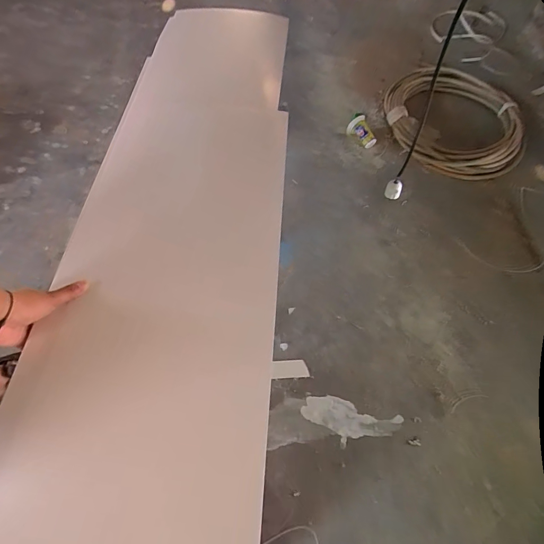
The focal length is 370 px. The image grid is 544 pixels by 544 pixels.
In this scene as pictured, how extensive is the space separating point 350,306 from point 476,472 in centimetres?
42.7

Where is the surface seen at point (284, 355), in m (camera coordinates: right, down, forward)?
(0.030, 0.196, 0.877)

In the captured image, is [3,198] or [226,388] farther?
[3,198]

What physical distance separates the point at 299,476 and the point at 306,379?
0.196m

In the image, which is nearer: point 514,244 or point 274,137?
point 274,137

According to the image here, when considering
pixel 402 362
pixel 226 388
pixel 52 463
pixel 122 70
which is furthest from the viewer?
pixel 122 70

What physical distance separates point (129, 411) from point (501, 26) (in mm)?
1578

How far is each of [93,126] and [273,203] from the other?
74.0 centimetres

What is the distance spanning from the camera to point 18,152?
114.5 cm

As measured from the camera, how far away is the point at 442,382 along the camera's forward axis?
843mm

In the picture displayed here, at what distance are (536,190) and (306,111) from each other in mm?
703

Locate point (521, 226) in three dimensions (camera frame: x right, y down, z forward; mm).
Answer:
(667, -123, 1001)

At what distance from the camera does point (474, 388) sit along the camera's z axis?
0.833m

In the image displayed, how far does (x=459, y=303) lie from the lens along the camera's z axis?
916 millimetres

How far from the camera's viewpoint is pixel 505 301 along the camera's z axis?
905 millimetres

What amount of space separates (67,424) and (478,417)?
31.08 inches

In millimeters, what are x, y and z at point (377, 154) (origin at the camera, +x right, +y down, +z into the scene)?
(318, -355, 1124)

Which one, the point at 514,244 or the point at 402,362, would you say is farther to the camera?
the point at 514,244

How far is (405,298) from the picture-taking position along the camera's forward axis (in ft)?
3.043

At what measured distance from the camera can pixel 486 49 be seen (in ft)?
4.019

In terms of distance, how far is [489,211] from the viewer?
1025mm

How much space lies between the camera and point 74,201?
41.73 inches

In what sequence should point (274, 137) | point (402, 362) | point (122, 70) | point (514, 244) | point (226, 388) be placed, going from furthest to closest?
point (122, 70) > point (514, 244) > point (402, 362) > point (274, 137) > point (226, 388)
